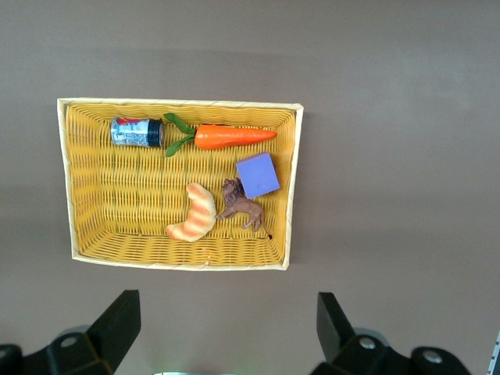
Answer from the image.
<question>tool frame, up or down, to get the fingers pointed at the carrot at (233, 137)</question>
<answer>up</answer>
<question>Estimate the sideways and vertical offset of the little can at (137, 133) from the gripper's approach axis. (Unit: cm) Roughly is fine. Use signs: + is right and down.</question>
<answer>(-17, -11)</answer>
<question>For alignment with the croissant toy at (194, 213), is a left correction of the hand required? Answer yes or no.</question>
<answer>Yes.</answer>
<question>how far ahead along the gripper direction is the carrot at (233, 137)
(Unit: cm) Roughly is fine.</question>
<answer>38</answer>
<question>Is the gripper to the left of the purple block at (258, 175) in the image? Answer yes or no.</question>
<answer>Yes.</answer>
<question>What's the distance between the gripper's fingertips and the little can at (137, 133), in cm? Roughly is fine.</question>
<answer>41</answer>
